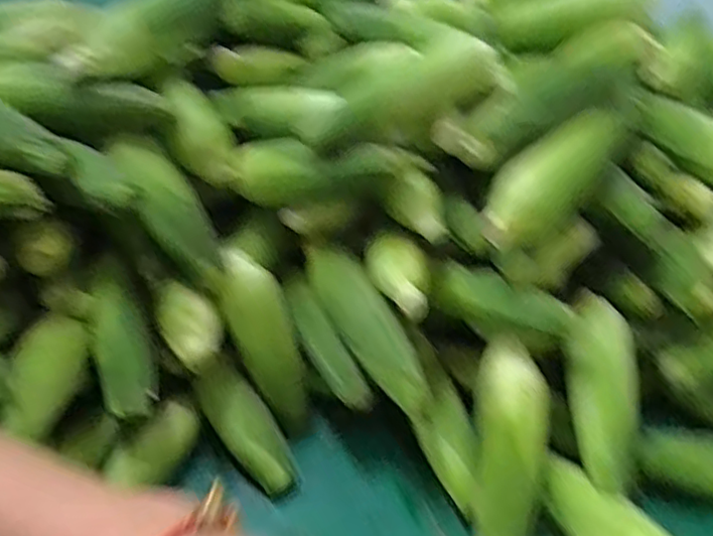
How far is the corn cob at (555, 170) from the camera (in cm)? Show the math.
Edge pixels: (483, 233), (625, 126)
True span ≈ 18.3 cm
Span in the image = √((625 − 483)² + (233 − 126)²) = 178 px
Focal length ≈ 660 px
Depth = focal length × true span / span in the image = 660 × 18.3 / 178 = 67.9 cm
